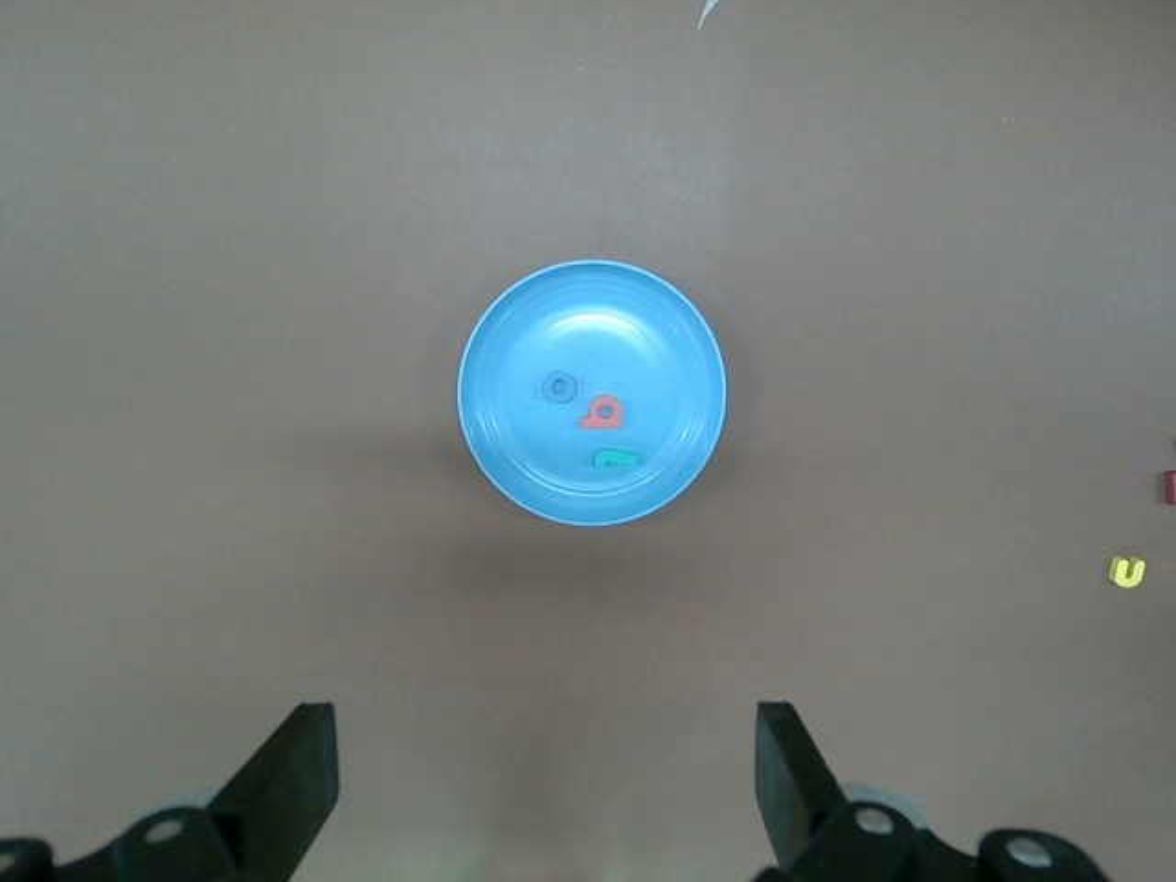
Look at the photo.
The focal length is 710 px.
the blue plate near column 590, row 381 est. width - 0.20 m
